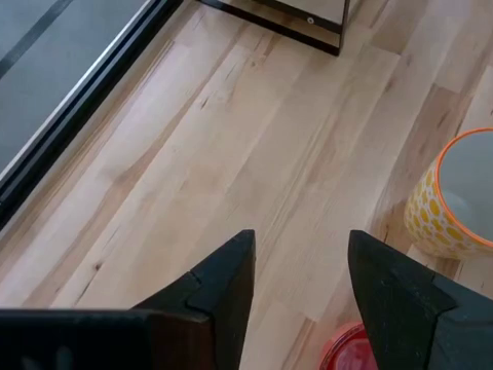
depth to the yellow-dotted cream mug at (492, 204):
28 centimetres
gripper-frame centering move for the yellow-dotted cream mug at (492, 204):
right by 17 centimetres, down by 5 centimetres
